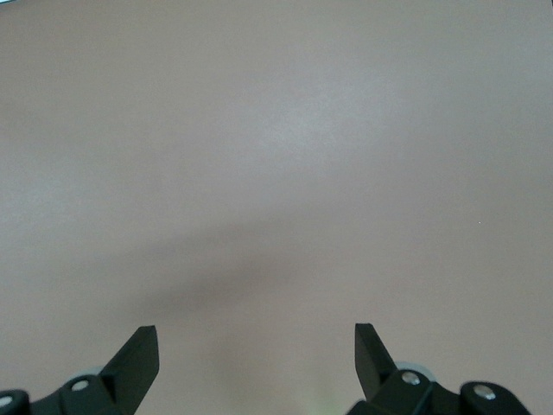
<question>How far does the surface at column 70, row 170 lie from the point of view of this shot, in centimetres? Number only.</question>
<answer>61.7</answer>
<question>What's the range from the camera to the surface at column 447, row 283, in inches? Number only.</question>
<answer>25.8</answer>
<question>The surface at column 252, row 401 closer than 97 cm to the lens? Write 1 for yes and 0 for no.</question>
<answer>1</answer>
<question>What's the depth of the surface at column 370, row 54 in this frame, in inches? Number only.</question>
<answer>23.8</answer>
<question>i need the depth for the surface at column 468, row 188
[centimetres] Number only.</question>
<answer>63.3</answer>
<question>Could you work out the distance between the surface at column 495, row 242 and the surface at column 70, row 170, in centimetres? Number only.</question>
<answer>82.2</answer>
